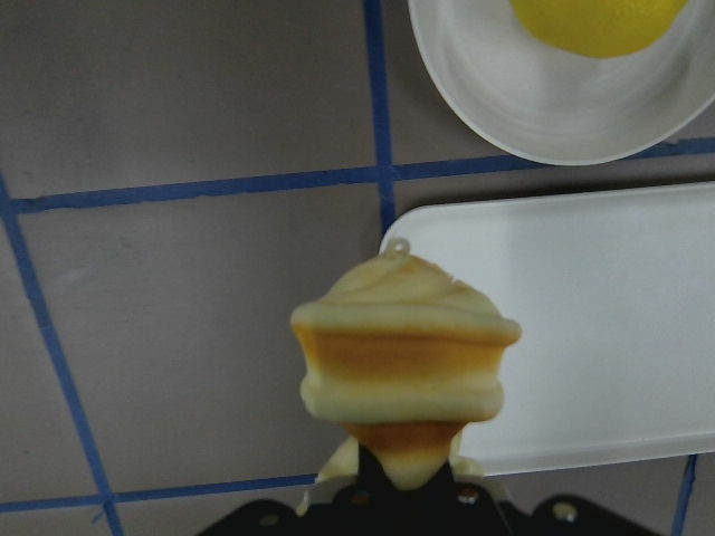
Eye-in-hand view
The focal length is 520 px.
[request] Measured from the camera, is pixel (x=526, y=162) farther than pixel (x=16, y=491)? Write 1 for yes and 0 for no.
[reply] 0
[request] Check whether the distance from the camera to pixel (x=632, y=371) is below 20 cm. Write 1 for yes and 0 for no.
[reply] 0
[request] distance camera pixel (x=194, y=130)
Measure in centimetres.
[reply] 31.1 cm.
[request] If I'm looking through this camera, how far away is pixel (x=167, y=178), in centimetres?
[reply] 32.0 cm.
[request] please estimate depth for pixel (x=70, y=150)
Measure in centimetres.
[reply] 31.1 cm.
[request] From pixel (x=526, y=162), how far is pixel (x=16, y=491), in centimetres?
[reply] 45.7 cm.
